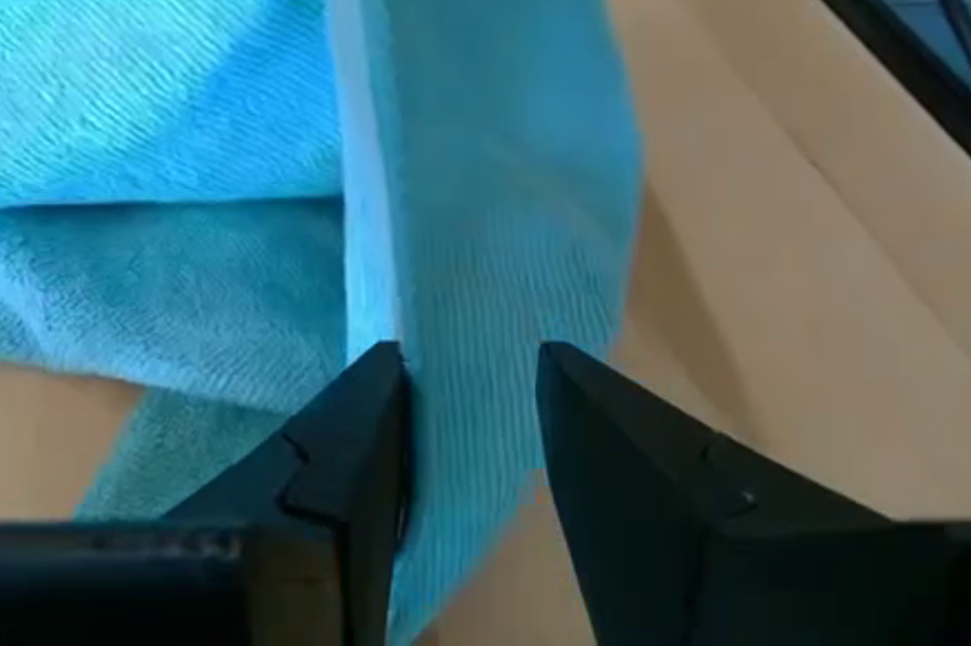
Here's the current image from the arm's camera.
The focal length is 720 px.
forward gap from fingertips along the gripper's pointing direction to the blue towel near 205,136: 3.1 inches
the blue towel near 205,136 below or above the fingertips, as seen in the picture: above
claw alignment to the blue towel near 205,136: 2.4 inches to the left, then 0.9 inches up
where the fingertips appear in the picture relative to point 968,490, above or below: above
